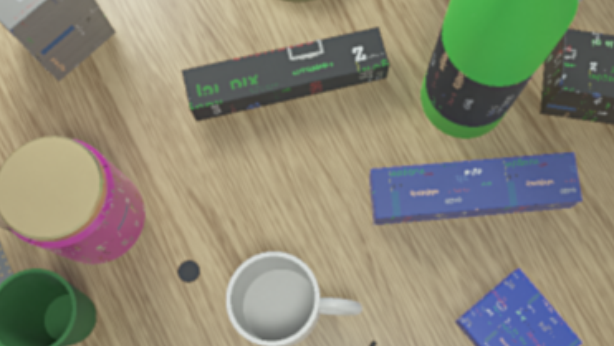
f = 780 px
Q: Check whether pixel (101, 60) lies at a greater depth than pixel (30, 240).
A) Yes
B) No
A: A
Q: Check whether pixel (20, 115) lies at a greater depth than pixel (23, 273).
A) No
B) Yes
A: B
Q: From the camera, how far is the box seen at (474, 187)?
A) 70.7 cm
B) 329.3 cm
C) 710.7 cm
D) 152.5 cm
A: A
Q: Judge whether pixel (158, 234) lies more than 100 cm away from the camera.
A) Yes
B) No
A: B
